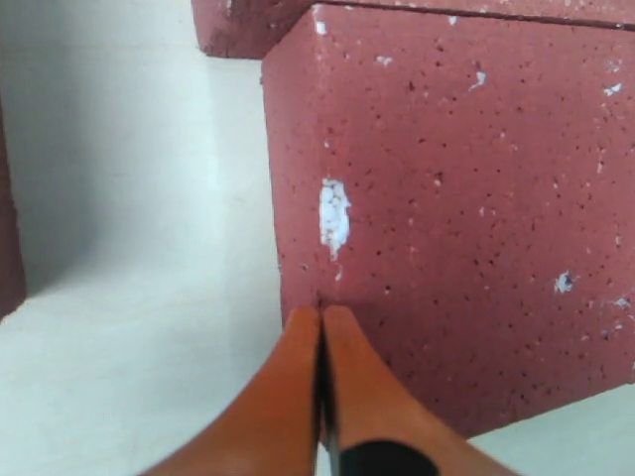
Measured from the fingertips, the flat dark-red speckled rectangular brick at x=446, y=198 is 0.049 m away.
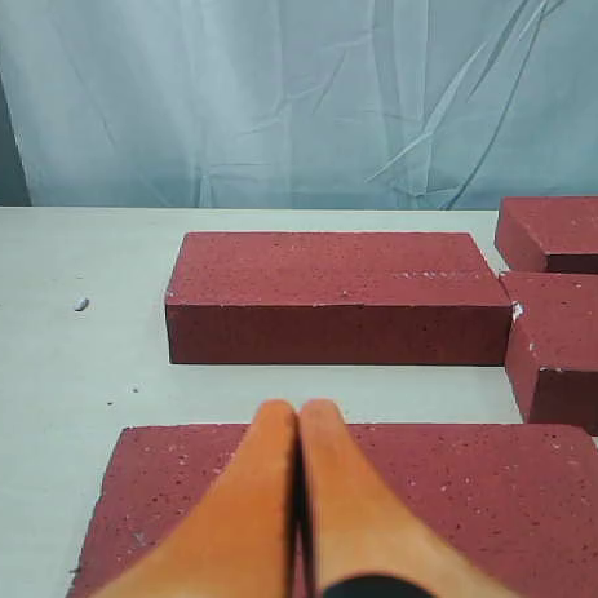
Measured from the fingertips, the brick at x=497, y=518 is 0.195 m away.
